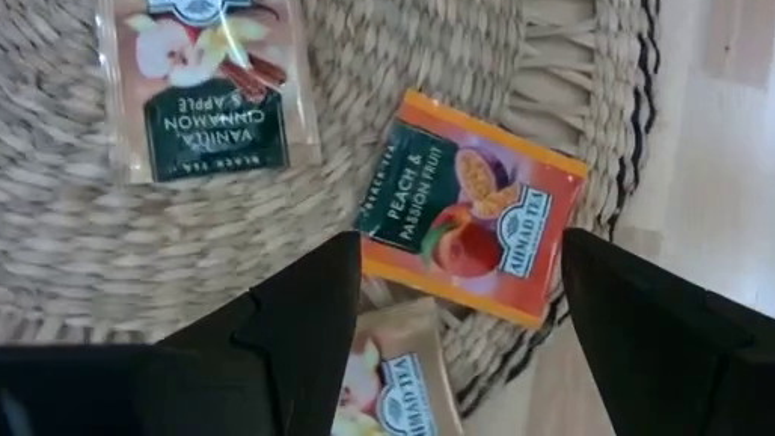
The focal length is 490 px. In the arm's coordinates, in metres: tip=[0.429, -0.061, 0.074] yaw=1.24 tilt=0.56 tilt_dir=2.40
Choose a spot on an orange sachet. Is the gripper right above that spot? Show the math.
Orange sachet: at (474, 207)
Where the gripper would land: (405, 252)
Gap right in the picture ~ 0.025 m
Gap up in the picture ~ 0.016 m
Picture right, in the arm's axes = (cos(yaw), sin(yaw)) = (cos(1.24), sin(1.24)) = (0.325, 0.946)
Picture up, in the arm's axes = (-sin(yaw), cos(yaw)) = (-0.946, 0.325)
Move = gap right * picture right + gap up * picture up = 0.025 * (0.325, 0.946) + 0.016 * (-0.946, 0.325) = (-0.007, 0.029) m
Goal = tip + move = (0.429, -0.061) + (-0.007, 0.029) = (0.422, -0.032) m
Distance to move = sqrt((-0.007)**2 + 0.029**2) = 0.030 m
Lined up (within 0.02 m)? 0.030 >= 0.02, so no
